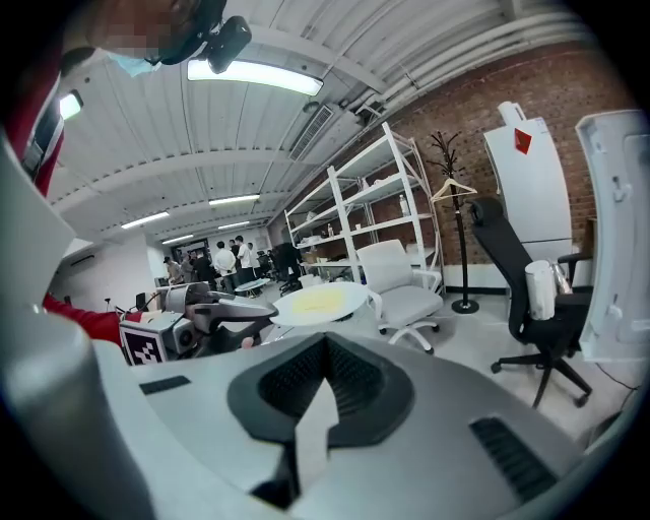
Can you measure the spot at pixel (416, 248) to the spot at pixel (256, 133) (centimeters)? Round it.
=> Around 258 centimeters
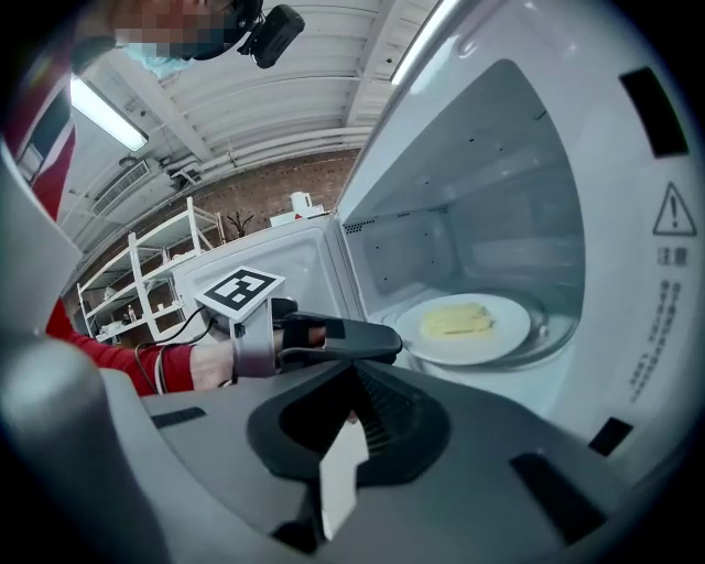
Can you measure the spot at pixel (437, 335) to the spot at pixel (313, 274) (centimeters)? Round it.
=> Around 21 centimeters
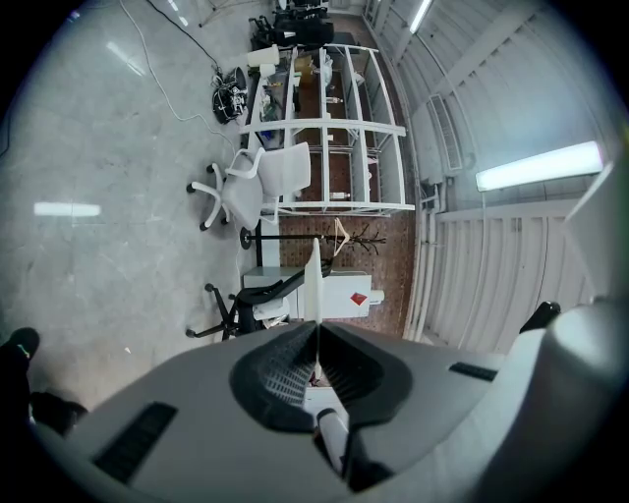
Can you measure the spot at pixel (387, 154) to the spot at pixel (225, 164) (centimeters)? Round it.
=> Around 177 centimeters
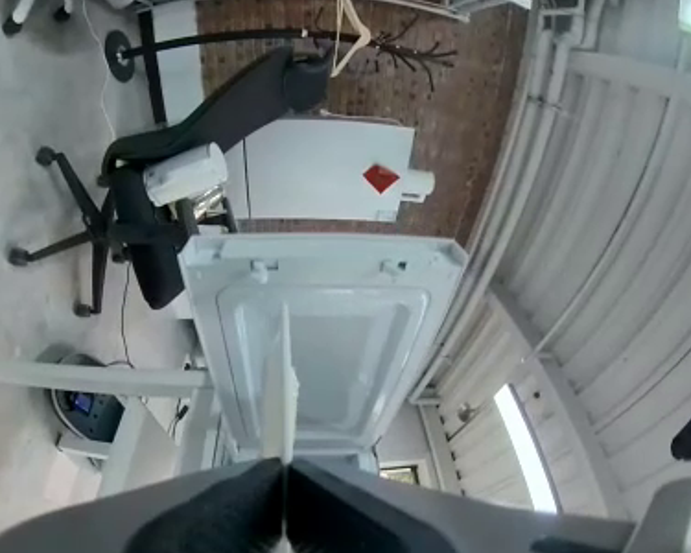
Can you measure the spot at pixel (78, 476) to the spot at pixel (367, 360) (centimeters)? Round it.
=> Around 113 centimeters
